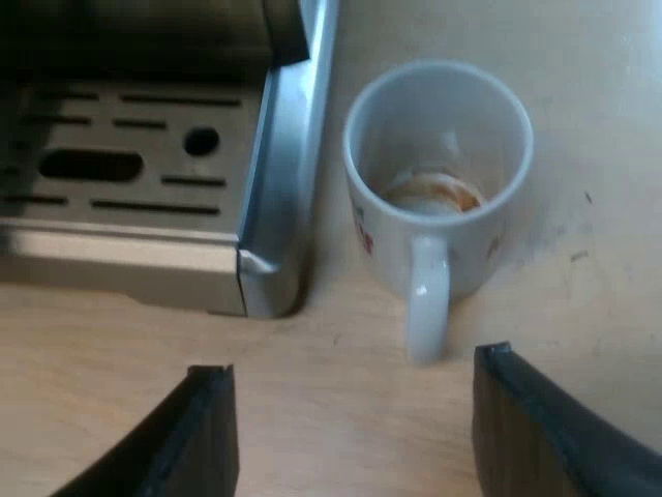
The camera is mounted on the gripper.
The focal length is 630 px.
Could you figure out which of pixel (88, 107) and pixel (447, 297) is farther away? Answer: pixel (88, 107)
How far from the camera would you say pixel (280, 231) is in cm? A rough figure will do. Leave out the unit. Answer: 31
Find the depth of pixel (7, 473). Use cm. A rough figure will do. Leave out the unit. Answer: 33
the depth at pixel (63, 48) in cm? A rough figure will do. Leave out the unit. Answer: 36
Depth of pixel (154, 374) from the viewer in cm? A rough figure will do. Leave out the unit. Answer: 34
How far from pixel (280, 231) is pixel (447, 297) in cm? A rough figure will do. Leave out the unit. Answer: 9
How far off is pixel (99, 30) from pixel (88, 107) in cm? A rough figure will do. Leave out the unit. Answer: 4
